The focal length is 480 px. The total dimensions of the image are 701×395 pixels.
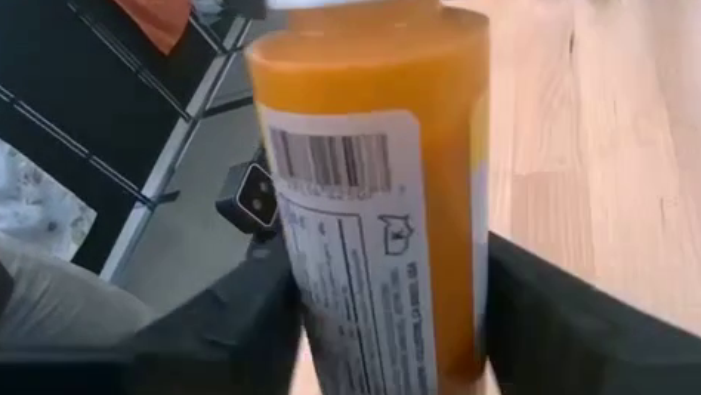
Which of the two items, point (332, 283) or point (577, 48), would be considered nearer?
point (332, 283)

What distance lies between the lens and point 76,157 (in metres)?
1.97

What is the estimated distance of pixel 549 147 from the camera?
0.33m

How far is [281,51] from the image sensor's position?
6.4 centimetres

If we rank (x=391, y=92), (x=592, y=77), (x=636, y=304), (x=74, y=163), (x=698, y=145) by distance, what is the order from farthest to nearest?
1. (x=74, y=163)
2. (x=592, y=77)
3. (x=698, y=145)
4. (x=636, y=304)
5. (x=391, y=92)

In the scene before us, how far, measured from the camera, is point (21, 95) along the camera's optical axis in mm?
1801

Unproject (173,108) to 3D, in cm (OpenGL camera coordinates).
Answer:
(-91.6, 46.1, -243.4)

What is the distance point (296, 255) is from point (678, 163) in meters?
0.28

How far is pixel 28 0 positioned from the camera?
72.97 inches

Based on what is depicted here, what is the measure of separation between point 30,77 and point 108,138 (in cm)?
38.6

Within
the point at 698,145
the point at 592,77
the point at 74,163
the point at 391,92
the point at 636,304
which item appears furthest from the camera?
the point at 74,163

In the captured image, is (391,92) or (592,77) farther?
(592,77)

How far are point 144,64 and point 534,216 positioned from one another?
2387 mm

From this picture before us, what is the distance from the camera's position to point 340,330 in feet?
0.26

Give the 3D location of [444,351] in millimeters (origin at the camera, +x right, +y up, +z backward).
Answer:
(16, -26, -81)

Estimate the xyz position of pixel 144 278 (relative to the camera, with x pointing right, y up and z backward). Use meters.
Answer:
(-0.827, -0.324, -1.910)

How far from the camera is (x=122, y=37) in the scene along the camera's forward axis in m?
2.20

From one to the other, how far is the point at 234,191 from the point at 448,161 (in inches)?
13.24

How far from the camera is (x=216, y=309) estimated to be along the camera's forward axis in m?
0.07

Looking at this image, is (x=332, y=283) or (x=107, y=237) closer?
(x=332, y=283)

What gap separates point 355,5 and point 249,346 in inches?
1.84

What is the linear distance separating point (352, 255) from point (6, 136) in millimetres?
2130

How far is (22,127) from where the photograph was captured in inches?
70.74
